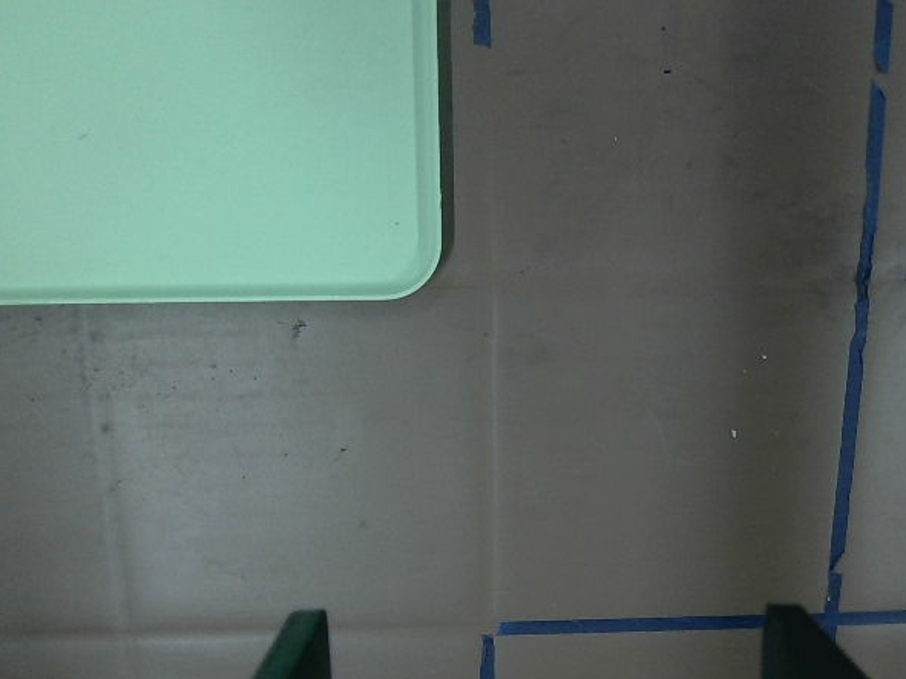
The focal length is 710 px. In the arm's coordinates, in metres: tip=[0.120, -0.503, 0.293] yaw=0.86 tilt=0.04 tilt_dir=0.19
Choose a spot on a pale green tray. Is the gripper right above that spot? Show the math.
Pale green tray: pixel (198, 149)
Going straight down, the gripper lands at: (496, 402)
Error right in the image ≈ -0.168 m
Error up in the image ≈ 0.156 m
Image right, in the arm's axes = (cos(yaw), sin(yaw)) = (cos(0.86), sin(0.86)) = (0.652, 0.758)
Image up, in the arm's axes = (-sin(yaw), cos(yaw)) = (-0.758, 0.652)
Move = error right × image right + error up × image up = -0.168 × (0.652, 0.758) + 0.156 × (-0.758, 0.652) = (-0.228, -0.026) m
New position = tip + move = (0.120, -0.503) + (-0.228, -0.026) = (-0.108, -0.529) m
Distance to move = √((-0.228)² + (-0.026)²) = 0.229 m
Lined up (within 0.02 m)? 0.229 ≥ 0.02, so no
